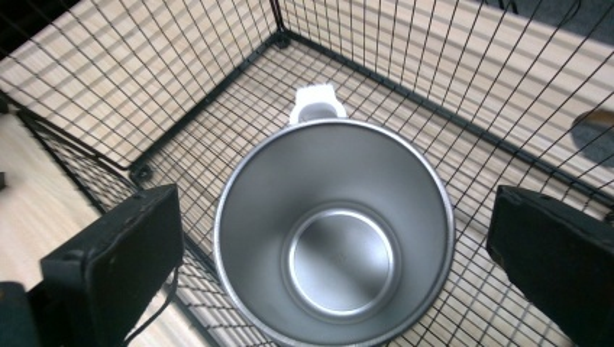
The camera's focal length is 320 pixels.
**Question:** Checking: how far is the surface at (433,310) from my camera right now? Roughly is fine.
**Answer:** It's about 0.19 meters away.

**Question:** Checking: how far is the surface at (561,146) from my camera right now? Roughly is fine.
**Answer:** It's about 0.22 meters away.

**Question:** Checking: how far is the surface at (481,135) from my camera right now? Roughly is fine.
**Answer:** It's about 0.23 meters away.

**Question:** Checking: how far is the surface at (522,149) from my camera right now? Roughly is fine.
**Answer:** It's about 0.22 meters away.

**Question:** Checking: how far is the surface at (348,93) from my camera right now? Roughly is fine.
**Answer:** It's about 0.27 meters away.

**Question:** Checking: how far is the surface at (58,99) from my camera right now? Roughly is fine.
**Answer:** It's about 0.33 meters away.

